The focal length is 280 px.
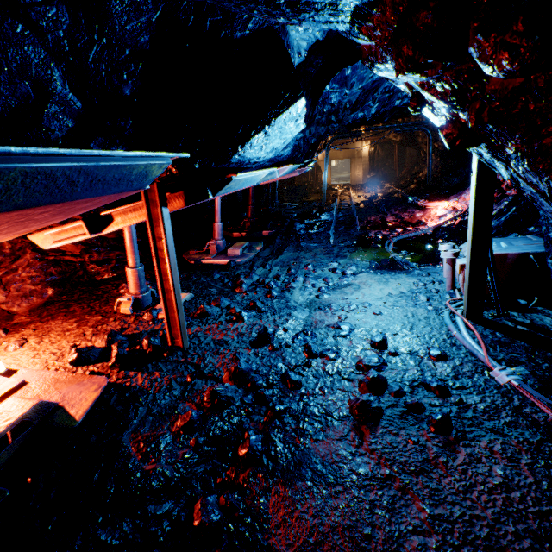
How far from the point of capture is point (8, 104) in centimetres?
161

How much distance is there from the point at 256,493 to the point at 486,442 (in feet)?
6.18

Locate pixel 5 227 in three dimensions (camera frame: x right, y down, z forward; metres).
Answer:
(-1.57, -0.28, 1.60)

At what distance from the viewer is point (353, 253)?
23.8 feet

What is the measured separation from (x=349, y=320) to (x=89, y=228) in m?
3.60

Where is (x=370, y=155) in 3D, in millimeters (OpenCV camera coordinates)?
(8416, -10721, 24594)

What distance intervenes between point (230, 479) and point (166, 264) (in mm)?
2139

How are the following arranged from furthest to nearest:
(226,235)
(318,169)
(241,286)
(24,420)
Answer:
1. (318,169)
2. (226,235)
3. (241,286)
4. (24,420)

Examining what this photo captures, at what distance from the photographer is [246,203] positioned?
48.4 feet

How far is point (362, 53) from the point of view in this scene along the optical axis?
1.80 m

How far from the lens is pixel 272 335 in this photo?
3676 millimetres

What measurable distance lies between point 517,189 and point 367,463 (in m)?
2.21

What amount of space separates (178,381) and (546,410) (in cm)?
351

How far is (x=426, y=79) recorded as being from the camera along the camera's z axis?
4.30 ft

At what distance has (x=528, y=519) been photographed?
1755 mm

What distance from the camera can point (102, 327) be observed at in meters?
4.16

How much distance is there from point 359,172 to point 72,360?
2674 cm

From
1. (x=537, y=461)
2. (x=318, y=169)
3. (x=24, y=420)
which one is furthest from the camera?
(x=318, y=169)

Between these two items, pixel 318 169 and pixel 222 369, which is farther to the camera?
pixel 318 169

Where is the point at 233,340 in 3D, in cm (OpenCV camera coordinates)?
(-57, 86, 371)

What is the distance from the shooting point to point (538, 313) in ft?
12.4

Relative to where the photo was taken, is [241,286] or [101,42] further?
[241,286]

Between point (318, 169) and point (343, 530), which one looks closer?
point (343, 530)
